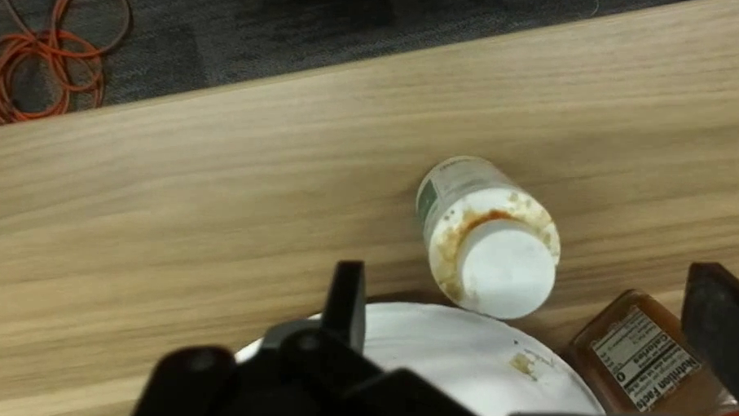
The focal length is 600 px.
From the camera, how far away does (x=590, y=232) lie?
0.852 ft

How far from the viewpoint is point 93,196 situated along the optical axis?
10.37 inches

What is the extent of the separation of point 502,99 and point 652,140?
2.69 inches

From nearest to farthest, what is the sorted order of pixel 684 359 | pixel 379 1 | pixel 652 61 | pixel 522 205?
1. pixel 522 205
2. pixel 684 359
3. pixel 652 61
4. pixel 379 1

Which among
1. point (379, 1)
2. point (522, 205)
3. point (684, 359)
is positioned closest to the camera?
point (522, 205)

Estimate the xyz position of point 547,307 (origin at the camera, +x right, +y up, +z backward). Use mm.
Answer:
(81, -46, -268)

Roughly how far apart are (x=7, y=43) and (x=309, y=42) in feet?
2.066

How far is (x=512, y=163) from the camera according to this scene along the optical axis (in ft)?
0.835

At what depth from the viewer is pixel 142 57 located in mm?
1308

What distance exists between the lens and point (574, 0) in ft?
4.098

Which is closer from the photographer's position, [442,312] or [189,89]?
[442,312]

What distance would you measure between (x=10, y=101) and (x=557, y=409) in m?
1.411

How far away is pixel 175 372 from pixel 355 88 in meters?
0.165

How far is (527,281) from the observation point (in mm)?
166

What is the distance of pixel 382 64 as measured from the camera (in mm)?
248

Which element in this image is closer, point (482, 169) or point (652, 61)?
point (482, 169)

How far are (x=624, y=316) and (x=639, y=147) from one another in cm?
7.4

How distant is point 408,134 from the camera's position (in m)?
0.253

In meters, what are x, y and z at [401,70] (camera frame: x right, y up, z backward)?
(0.013, 0.057, -0.248)

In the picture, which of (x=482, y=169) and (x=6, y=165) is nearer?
(x=482, y=169)

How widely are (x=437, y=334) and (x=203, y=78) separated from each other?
1179 mm

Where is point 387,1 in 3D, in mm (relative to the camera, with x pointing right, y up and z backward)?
(39, 439, -1265)

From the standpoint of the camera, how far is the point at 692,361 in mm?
201
